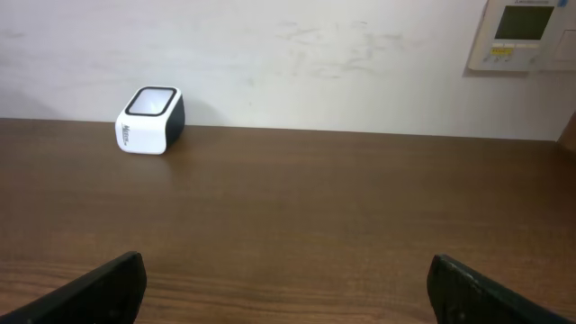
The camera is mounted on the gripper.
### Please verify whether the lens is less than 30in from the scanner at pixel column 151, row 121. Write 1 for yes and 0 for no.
1

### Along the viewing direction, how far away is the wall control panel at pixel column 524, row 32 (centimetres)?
about 51.2cm

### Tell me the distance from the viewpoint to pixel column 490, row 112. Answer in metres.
about 0.600m

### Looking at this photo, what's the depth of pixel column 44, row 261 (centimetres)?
about 30.5cm

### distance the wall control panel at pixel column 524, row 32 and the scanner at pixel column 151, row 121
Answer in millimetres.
about 670mm

